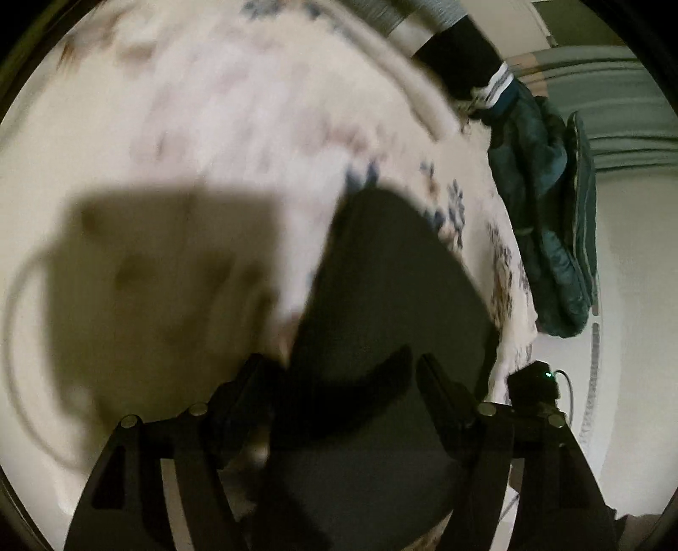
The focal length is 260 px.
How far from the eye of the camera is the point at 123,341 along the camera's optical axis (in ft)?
0.225

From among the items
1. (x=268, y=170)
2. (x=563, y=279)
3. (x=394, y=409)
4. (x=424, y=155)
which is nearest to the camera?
(x=268, y=170)

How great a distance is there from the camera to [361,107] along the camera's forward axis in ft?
0.539

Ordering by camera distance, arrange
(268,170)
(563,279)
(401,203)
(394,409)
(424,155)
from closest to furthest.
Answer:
(268,170) → (394,409) → (401,203) → (424,155) → (563,279)

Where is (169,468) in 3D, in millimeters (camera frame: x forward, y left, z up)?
(69, 73, -78)

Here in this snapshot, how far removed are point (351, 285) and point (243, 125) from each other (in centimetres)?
10.1

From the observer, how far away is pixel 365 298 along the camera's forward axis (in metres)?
0.142

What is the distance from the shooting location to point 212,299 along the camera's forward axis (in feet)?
0.312

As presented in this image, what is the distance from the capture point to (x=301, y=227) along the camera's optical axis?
12.7 centimetres

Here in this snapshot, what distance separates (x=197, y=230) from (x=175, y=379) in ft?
0.197

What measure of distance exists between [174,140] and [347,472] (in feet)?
0.614

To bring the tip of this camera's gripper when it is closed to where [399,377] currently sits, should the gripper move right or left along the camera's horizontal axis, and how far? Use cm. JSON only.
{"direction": "right", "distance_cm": 3.7}

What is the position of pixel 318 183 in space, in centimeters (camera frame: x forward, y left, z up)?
(13.5, 1.3, 5.4)

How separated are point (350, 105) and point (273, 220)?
0.114 meters

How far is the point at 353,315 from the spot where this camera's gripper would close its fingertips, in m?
0.019

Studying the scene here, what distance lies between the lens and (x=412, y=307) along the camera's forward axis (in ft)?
0.564

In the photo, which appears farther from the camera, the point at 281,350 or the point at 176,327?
the point at 281,350

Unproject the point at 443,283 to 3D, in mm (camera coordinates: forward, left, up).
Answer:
(209, -86, 0)

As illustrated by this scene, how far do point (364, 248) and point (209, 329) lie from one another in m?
0.093

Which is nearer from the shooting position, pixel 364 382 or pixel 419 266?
pixel 364 382

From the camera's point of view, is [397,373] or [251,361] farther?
[397,373]

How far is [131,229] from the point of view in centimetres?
7.2

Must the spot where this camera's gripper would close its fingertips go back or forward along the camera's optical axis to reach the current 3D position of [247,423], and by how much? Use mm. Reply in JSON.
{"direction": "back", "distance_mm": 53}

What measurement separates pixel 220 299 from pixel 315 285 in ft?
0.163

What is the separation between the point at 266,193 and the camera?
0.371 ft

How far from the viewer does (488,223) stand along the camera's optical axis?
1.238ft

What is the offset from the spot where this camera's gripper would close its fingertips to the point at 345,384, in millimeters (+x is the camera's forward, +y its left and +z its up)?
(-2, -2, -18)
